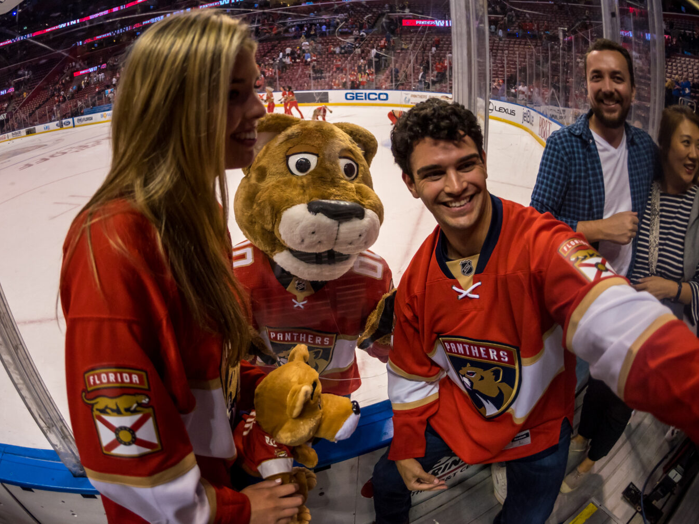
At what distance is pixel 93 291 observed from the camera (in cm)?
57

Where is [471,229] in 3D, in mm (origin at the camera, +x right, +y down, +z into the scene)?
(234, -62, 918)

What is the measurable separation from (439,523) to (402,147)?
116cm

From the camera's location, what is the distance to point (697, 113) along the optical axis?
970 mm

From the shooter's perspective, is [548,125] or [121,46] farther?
[548,125]

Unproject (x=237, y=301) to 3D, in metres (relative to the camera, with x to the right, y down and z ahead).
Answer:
(-0.19, 0.07, 0.78)

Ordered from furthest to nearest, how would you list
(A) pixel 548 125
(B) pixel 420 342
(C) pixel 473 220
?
(A) pixel 548 125 → (B) pixel 420 342 → (C) pixel 473 220

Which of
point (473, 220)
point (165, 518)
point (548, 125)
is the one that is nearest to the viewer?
point (165, 518)

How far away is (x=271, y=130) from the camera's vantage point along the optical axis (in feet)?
3.53

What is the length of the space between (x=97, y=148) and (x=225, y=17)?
502 mm

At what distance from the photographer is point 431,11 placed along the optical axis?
139 centimetres

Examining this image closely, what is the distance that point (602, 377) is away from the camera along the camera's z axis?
704 mm

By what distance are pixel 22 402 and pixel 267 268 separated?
93cm

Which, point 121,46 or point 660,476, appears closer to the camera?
point 121,46

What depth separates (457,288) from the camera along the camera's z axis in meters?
0.94

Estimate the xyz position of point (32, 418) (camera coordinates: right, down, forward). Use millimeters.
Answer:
(-904, 445, 1313)

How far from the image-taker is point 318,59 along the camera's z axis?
1.37 meters

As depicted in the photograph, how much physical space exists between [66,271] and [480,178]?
2.30 feet

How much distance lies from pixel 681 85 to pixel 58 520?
75.2 inches

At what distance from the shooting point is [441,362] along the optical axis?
1.05 meters

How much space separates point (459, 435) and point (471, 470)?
41 centimetres

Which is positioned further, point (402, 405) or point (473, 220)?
point (402, 405)

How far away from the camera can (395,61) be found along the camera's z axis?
1454mm
